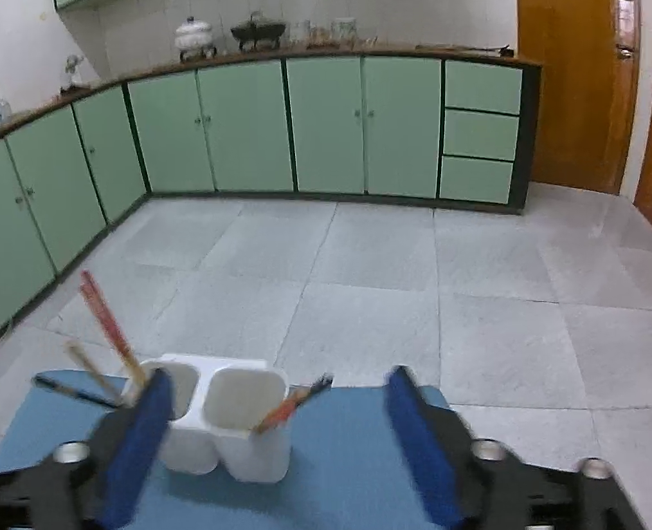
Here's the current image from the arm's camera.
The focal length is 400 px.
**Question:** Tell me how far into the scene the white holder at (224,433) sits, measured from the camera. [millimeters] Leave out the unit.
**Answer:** 292

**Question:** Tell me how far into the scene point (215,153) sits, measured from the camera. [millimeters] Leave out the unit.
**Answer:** 2021

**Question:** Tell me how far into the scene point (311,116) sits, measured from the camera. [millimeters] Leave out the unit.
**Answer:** 1813

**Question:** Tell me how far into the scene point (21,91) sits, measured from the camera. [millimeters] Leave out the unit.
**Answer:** 1598

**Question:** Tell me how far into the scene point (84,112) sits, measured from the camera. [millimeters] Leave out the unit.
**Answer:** 1589

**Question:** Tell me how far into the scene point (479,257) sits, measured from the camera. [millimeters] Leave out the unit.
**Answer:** 1604

